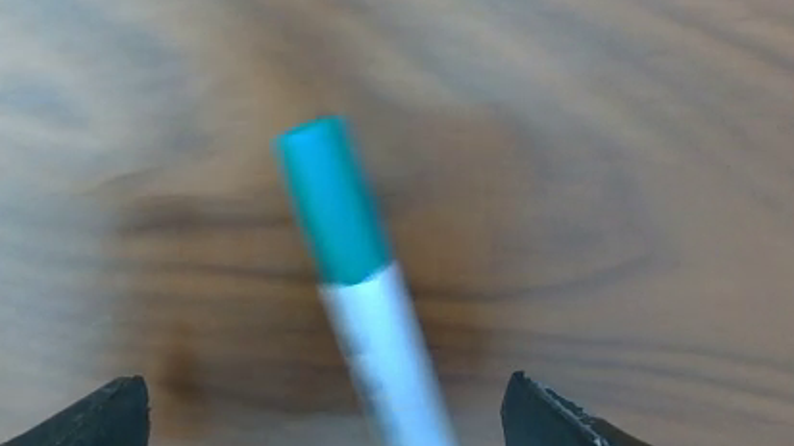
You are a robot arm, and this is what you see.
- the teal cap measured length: 3.1cm.
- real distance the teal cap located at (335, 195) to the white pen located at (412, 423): 5.0cm.
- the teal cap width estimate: 1.4cm.
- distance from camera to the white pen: 15.5cm.
